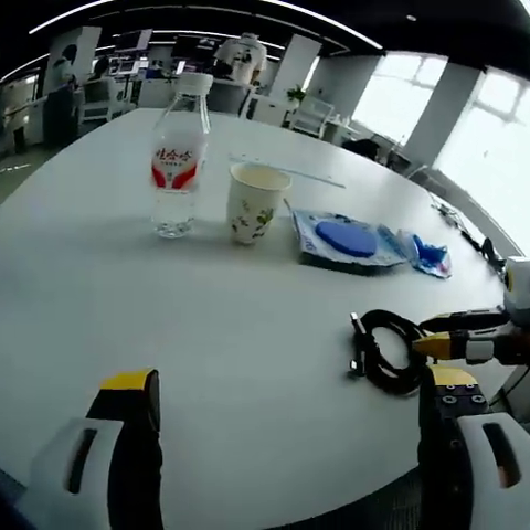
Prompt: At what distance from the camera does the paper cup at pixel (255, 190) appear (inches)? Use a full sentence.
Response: The estimated depth of the paper cup at pixel (255, 190) from the camera is 8.6 in.

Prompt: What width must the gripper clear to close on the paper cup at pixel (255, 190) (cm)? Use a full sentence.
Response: The estimated width of the paper cup at pixel (255, 190) is 5.5 cm.

